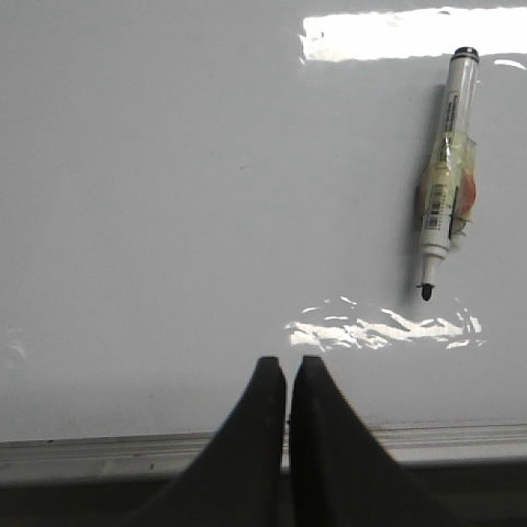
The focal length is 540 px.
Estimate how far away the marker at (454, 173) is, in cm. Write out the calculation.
Actual span: about 2.9 cm
Edges: (422, 173), (475, 174)
Span in pixels = sqrt((475 - 422)^2 + (174 - 173)^2) = 53 px
Depth = focal length * actual span / span in pixels = 540 * 2.9 / 53 = 29.5 cm
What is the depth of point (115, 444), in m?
0.254
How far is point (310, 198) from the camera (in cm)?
29.1
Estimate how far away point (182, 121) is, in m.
0.296
